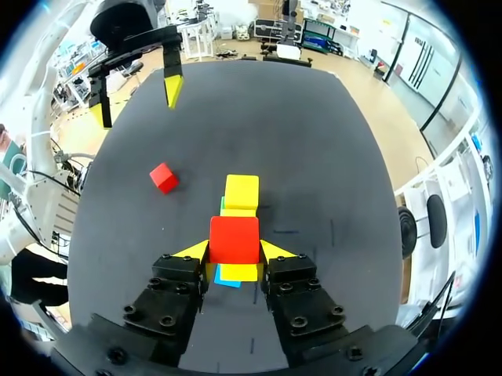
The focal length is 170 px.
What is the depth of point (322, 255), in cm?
20.0
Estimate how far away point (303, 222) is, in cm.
22.4
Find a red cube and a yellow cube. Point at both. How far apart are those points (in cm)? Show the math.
Red cube: at (162, 176), depth ~ 22.6 cm
Yellow cube: at (241, 188), depth ~ 15.1 cm
Difference across the image ~ 11.6 cm
Depth difference = 22.6 - 15.1 = 7.5 cm
Distance = sqrt(difference across the image**2 + depth difference**2) = sqrt(11.6**2 + 7.5**2) = 13.8 cm
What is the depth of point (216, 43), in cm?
216.4
